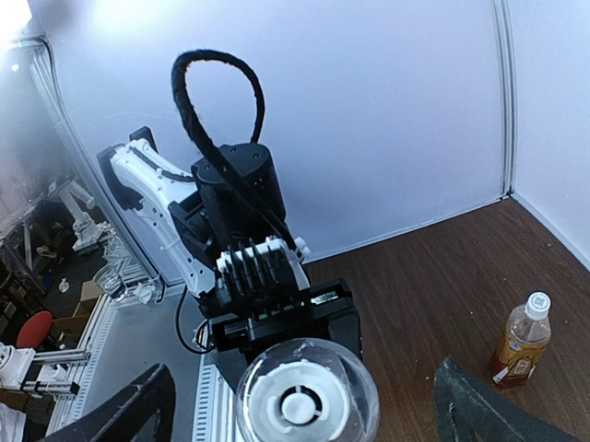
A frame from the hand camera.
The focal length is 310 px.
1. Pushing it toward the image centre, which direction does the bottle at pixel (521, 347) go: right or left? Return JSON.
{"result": "left"}
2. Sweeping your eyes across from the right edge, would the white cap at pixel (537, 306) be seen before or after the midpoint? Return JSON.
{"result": "before"}
